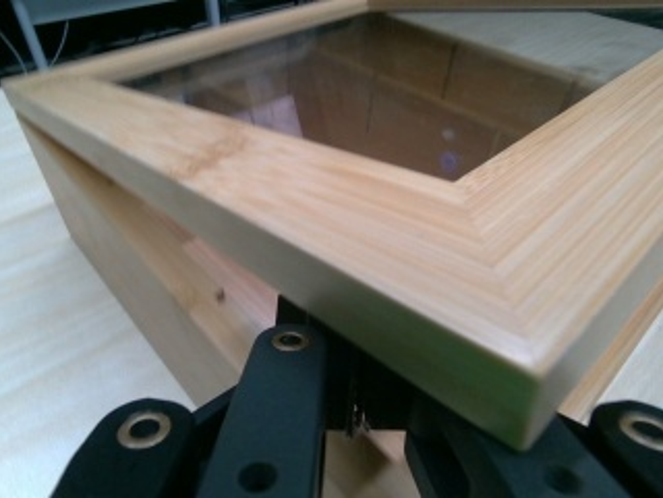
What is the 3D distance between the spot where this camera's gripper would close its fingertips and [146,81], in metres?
0.17

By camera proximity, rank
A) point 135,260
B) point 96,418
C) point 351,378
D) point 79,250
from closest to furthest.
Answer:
point 351,378 → point 135,260 → point 96,418 → point 79,250

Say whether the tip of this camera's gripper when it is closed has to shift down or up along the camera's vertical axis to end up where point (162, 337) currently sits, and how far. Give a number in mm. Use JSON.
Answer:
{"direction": "down", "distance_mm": 26}

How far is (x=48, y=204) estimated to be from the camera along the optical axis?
26.0 centimetres

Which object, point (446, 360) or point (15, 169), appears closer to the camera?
point (446, 360)

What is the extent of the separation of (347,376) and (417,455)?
0.02 m

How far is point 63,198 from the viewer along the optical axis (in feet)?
0.66

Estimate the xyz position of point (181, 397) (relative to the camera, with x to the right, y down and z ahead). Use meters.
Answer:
(-0.060, 0.059, 0.176)

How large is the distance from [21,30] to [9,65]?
0.32 metres

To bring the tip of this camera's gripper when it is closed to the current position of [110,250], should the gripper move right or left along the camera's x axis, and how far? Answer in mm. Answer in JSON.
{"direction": "left", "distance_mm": 87}

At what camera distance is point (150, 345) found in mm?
192

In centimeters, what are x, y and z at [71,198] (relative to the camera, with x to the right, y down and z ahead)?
(-11.2, -2.2, 18.6)

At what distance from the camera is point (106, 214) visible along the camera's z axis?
5.78 inches

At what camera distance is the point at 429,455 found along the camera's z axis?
75 millimetres

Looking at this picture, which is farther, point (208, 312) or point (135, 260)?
point (135, 260)

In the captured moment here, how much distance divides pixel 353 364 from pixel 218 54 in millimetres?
215

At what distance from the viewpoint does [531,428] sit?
0.05 metres

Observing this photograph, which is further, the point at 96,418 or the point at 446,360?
the point at 96,418

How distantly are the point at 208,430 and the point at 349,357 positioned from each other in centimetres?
2.8

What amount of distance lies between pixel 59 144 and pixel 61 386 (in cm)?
9.9

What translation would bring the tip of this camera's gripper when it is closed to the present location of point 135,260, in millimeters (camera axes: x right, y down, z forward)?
(-62, -4, 18)

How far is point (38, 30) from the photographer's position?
174.5cm

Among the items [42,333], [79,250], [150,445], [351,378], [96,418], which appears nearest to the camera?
[150,445]

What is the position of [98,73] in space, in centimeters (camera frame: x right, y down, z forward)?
(-11.1, -8.3, 20.7)

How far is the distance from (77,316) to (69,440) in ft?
0.20

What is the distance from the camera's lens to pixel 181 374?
16.9 cm

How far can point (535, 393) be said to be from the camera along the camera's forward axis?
0.166 feet
